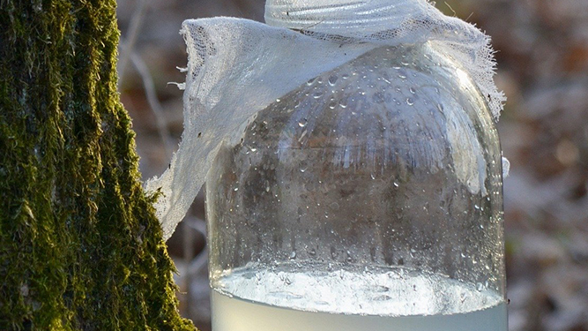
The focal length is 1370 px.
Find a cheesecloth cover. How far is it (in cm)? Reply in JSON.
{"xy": [299, 57], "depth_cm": 73.5}
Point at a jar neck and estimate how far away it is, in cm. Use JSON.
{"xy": [346, 3], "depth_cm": 73.3}
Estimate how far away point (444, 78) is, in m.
0.748
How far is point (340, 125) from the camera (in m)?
0.736
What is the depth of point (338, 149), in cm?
73.7
